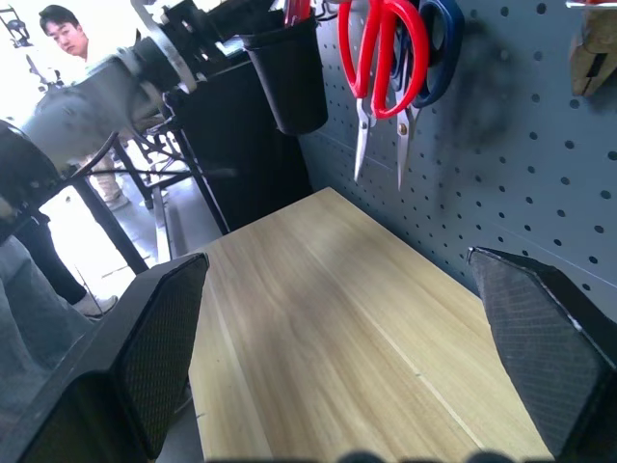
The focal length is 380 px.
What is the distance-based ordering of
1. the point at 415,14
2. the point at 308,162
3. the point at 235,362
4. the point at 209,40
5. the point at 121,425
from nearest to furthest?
the point at 121,425, the point at 415,14, the point at 209,40, the point at 235,362, the point at 308,162

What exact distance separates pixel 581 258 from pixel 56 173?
40.3cm

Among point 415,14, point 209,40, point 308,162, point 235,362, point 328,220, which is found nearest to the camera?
point 415,14

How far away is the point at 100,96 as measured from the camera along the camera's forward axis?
301mm

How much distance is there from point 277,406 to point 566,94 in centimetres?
32.1

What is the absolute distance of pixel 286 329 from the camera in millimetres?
407

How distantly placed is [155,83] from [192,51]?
41mm

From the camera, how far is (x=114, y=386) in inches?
2.37

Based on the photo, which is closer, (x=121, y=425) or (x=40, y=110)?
(x=121, y=425)

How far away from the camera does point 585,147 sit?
0.232 metres

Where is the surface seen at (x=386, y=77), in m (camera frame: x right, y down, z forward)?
(0.065, -0.119, 0.295)

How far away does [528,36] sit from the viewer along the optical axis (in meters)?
0.230

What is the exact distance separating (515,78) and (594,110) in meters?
0.056

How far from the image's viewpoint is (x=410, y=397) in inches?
12.08

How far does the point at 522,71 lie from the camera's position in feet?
0.811

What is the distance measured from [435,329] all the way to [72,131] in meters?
0.352

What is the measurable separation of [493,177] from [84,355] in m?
0.332

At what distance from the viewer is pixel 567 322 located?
66mm

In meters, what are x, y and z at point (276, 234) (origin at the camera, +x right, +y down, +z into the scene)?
(-0.038, 0.007, 0.555)

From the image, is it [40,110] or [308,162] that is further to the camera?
[308,162]

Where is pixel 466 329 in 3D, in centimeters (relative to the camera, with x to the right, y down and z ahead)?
(14.8, 9.0, 34.1)

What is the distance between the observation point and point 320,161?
0.706 metres

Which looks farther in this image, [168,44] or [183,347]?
[168,44]
